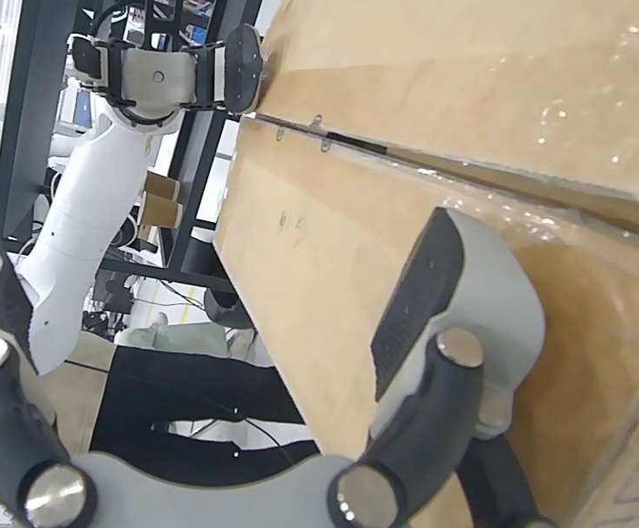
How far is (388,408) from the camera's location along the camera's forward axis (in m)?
0.082

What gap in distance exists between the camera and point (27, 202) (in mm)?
744

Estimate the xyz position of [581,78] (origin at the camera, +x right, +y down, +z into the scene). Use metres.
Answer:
(0.057, -0.040, 0.094)

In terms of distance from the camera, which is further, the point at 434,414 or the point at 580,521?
the point at 580,521

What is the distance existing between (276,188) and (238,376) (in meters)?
0.879

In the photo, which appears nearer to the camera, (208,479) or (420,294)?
(420,294)

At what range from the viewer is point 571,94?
0.315 feet

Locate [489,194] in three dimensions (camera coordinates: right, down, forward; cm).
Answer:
(4.5, -1.8, 12.0)

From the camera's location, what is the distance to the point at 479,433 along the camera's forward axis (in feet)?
0.286

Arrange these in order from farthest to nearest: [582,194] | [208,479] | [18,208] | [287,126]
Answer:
[208,479], [18,208], [287,126], [582,194]

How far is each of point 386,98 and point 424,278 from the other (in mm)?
89

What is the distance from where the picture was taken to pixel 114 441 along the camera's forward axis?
2.765 ft

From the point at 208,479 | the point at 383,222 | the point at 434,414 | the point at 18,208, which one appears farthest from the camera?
the point at 208,479

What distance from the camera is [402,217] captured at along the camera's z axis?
151 millimetres

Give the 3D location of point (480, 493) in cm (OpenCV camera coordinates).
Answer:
(2.8, 4.1, 8.7)

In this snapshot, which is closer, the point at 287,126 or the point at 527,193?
the point at 527,193

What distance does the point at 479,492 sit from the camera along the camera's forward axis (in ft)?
0.286

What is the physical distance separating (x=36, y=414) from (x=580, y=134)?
0.117m

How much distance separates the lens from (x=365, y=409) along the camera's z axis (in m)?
0.159

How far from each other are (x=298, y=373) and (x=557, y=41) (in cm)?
15.8

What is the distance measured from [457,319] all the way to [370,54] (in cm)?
13.1

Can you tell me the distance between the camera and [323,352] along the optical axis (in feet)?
0.614

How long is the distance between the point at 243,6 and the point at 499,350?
69.2cm
